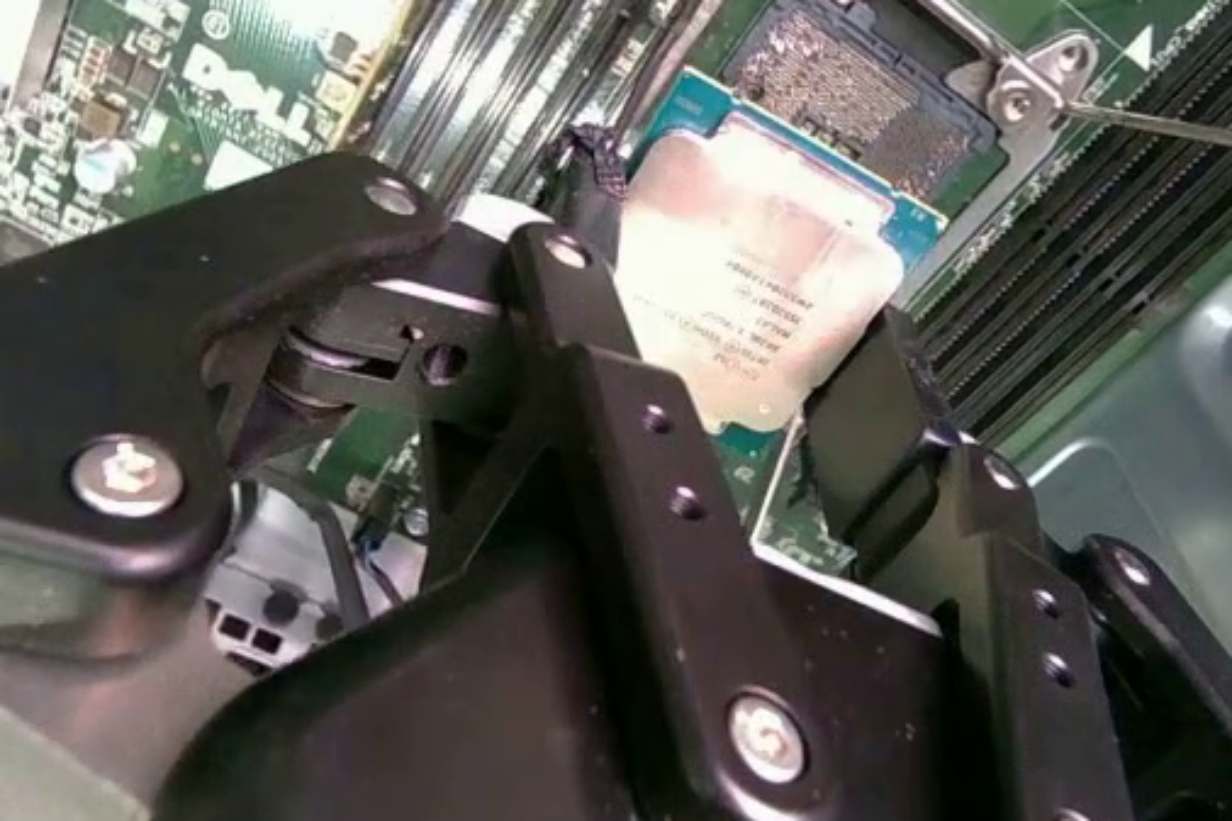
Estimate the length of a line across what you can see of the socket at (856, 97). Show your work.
Physical size: about 5.2 cm
Opposite edges: (751, 25), (962, 169)
Apparent size = sqrt((962 - 751)^2 + (169 - 25)^2) = 255 px
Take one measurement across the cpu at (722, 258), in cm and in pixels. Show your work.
Physical size: about 4.1 cm
Opposite edges: (623, 199), (855, 338)
Apparent size = sqrt((855 - 623)^2 + (338 - 199)^2) = 270 px
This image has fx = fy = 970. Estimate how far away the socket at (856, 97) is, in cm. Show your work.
Distance = focal length * physical size / apparent size = 970 * 5.2 / 255 = 19.8 cm
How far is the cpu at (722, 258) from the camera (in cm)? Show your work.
Distance = focal length * physical size / apparent size = 970 * 4.1 / 270 = 14.7 cm
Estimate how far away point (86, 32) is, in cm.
18.6
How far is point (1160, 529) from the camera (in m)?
0.193
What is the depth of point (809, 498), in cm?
21.9
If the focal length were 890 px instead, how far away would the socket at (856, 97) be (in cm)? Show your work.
Distance = focal length * physical size / apparent size = 890 * 5.2 / 255 = 18.1 cm
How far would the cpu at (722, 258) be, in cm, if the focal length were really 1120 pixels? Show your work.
Distance = focal length * physical size / apparent size = 1120 * 4.1 / 270 = 17.0 cm
